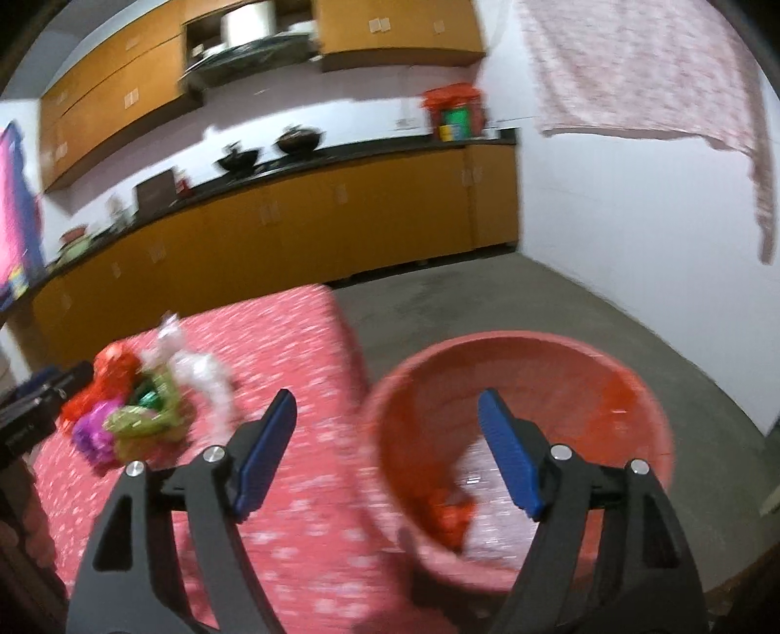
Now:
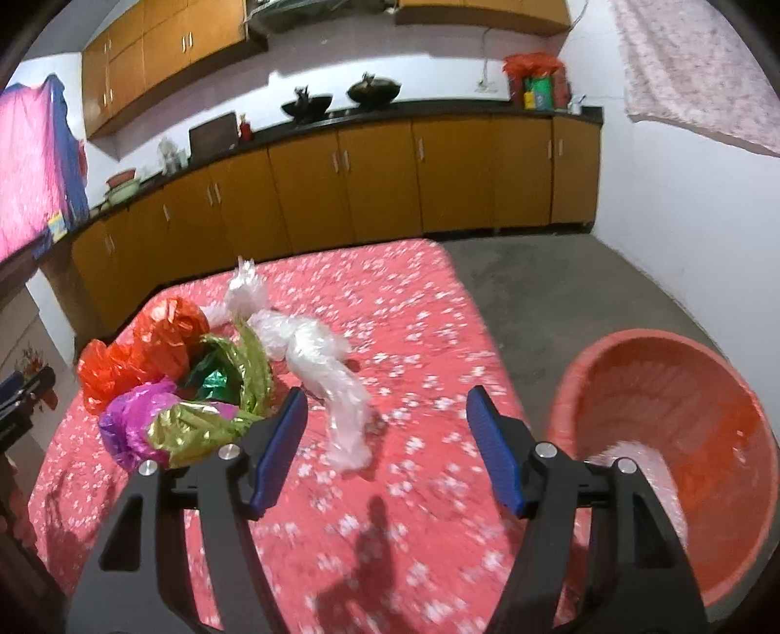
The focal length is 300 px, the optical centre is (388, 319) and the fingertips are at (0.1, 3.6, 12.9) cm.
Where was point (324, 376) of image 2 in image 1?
[210, 391]
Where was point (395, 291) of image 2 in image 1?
[278, 329]
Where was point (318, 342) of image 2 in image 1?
[209, 369]
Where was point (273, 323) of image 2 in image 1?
[185, 359]
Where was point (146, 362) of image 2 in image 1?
[103, 388]
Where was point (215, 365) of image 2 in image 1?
[148, 388]
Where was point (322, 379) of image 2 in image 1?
[208, 393]
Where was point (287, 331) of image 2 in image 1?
[191, 364]
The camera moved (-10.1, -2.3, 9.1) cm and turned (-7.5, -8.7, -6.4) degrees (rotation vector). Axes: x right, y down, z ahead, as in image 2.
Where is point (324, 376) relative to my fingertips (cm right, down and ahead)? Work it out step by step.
Match in image 1: (210, 391)
Lens distortion: too large to triangulate
Depth by eye ≈ 20.0 cm
Right of the camera ≈ -4.4 cm
Down from the camera ≈ 3.9 cm
Offset = (right, down, depth) − fingertips = (-4.4, 3.9, 20.0) − (0.1, 3.6, 12.9) = (-4.5, 0.3, 7.1) cm
Would closing now pinch that exact spot? no
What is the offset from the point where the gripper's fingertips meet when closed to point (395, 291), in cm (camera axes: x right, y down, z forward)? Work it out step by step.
Match in image 1: (278, 329)
Lens distortion: too large to triangulate
Depth by eye ≈ 33.9 cm
Right of the camera = (x − centre x) × depth ÷ focal length = (395 − 388) × 33.9 ÷ 300 = 0.8 cm
Down from the camera = (y − centre y) × depth ÷ focal length = (291 − 319) × 33.9 ÷ 300 = -3.2 cm
Offset = (right, down, depth) − fingertips = (0.8, -3.2, 33.9) − (0.1, 3.6, 12.9) = (0.7, -6.8, 21.0) cm
Would closing now pinch that exact spot? no
